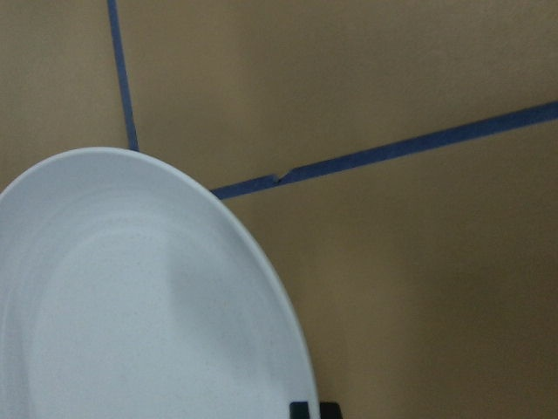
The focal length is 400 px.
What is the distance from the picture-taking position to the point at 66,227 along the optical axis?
20.6 cm

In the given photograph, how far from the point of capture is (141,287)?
0.656 feet

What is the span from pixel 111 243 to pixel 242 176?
0.126 meters

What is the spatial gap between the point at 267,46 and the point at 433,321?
0.225m

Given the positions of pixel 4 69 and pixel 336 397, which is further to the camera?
pixel 4 69

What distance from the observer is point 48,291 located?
21.5 cm

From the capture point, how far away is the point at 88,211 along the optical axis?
0.201m

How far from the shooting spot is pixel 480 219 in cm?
24.2

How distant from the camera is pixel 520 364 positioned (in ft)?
0.763

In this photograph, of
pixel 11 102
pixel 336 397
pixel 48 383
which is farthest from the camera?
pixel 11 102

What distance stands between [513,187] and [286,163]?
0.478 feet

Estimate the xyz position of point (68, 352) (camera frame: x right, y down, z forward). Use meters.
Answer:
(-0.111, 0.075, 0.211)

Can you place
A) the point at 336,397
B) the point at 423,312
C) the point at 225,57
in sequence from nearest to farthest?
the point at 423,312 < the point at 336,397 < the point at 225,57

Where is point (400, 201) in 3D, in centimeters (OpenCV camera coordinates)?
(7.8, -0.5, 26.1)

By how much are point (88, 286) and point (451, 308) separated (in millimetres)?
209

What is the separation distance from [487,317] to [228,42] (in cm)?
26.6

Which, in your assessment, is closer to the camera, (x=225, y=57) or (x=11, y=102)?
(x=225, y=57)

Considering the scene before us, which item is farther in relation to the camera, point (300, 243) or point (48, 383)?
point (300, 243)

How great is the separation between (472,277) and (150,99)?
11.21 inches

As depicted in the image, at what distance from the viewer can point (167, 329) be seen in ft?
0.642

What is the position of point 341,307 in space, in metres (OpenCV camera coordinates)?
(0.042, 0.068, 0.276)

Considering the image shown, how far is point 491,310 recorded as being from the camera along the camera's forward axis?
0.239 m

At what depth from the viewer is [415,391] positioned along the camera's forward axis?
0.256m
